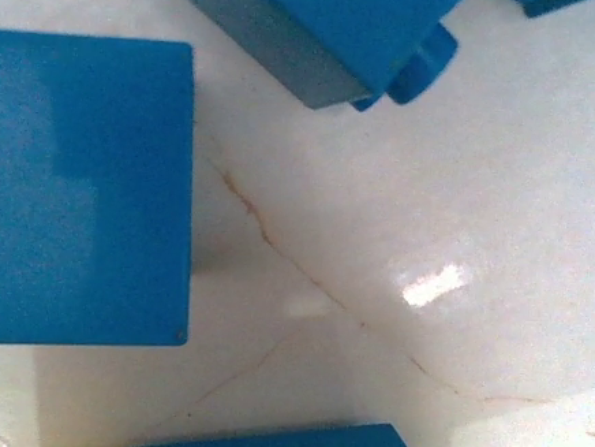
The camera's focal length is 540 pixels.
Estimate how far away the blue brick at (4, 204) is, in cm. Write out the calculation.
Real size: about 3.1 cm
Edge pixels: (3, 343), (7, 31)
Size in the image = sqrt((7 - 3)^2 + (343 - 31)^2) = 312 px
Distance from the camera = focal length * real size / size in the image = 540 * 3.1 / 312 = 5.4 cm
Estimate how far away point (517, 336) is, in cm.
10.0
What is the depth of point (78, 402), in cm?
9.3
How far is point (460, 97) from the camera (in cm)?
8.7
